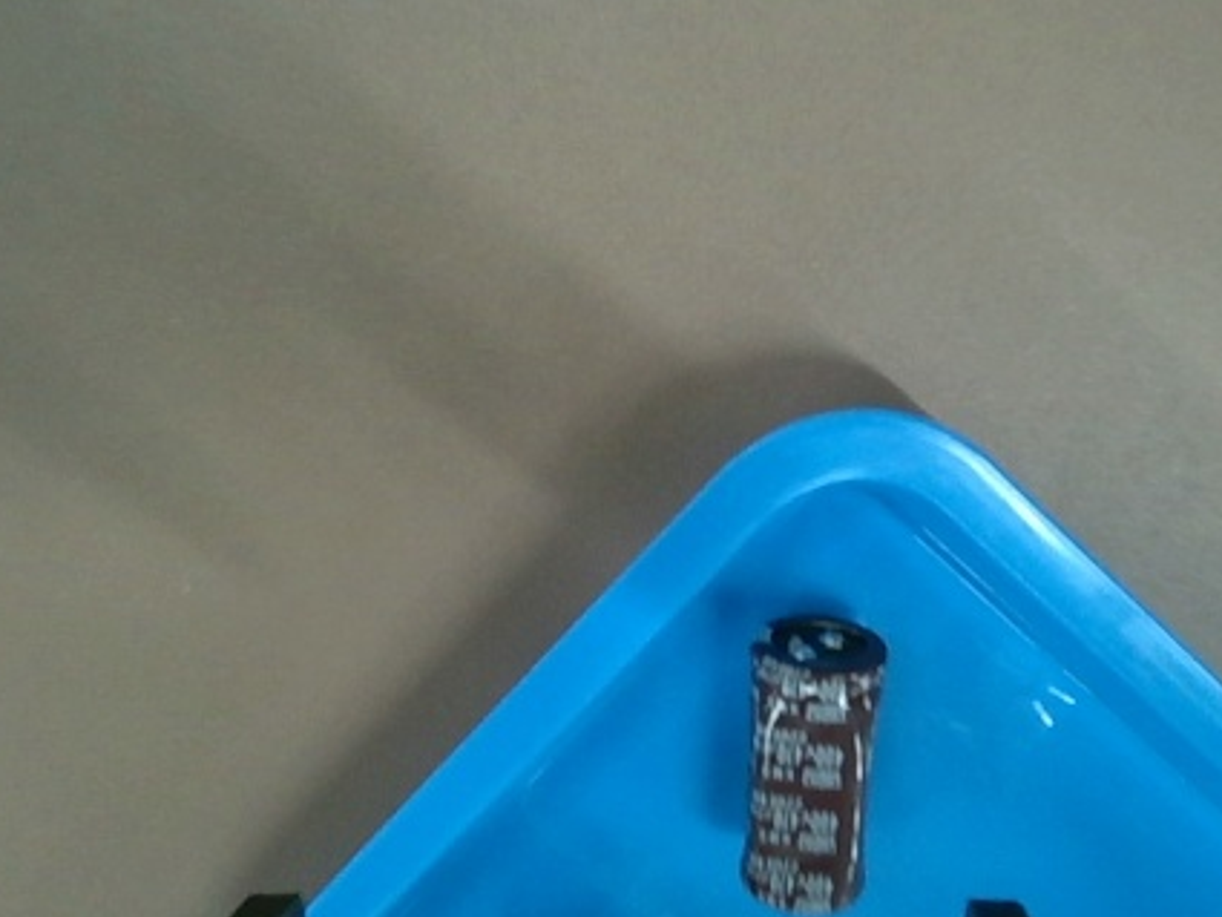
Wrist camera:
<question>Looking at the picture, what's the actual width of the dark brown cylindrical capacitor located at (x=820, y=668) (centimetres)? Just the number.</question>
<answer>2.4</answer>
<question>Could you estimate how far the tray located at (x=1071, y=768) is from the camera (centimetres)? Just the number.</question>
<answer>26.9</answer>
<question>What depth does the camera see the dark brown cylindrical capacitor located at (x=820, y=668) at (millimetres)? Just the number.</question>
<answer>230</answer>
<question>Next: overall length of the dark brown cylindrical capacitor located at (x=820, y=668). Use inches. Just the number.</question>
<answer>2.6</answer>
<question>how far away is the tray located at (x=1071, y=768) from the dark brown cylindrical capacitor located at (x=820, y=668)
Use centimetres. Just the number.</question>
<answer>8.1</answer>
